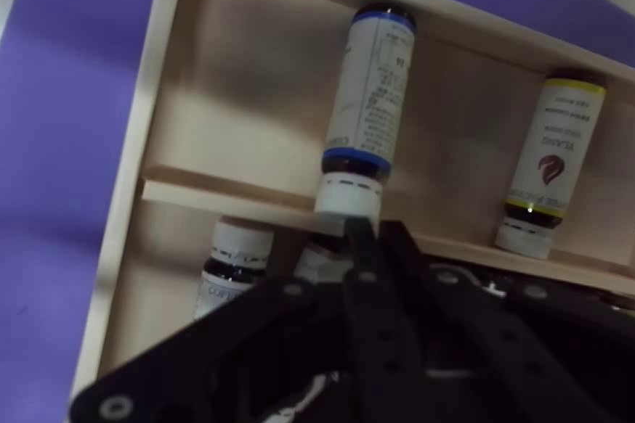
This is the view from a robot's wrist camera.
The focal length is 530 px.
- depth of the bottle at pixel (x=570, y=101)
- Approx. 22cm.
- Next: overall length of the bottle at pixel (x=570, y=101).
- Approx. 8cm.
